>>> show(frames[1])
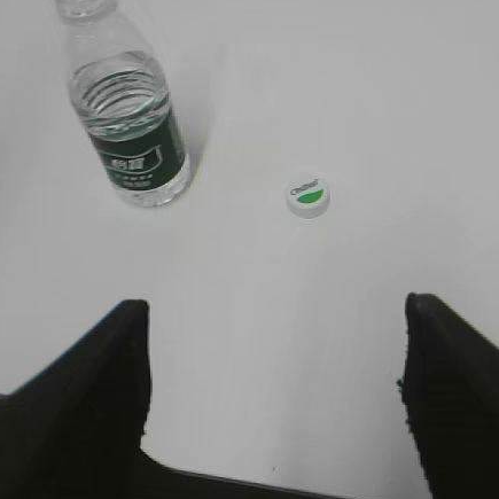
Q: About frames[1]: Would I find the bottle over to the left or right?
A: left
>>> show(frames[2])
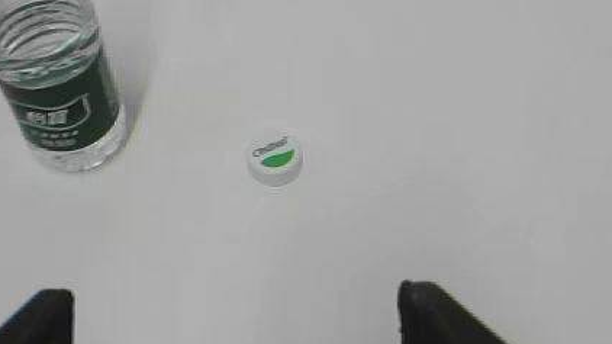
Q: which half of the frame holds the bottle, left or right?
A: left
